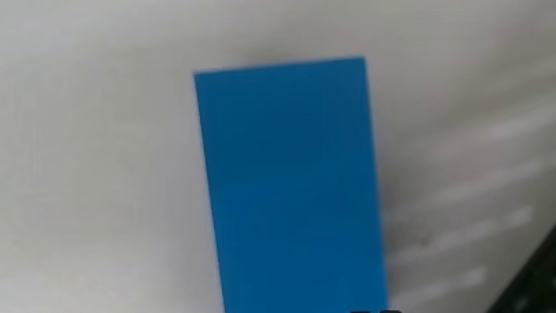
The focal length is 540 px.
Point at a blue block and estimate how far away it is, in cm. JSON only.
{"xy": [287, 128], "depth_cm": 12.6}
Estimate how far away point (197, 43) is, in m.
0.163
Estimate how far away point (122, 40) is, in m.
0.161
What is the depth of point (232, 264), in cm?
12.7
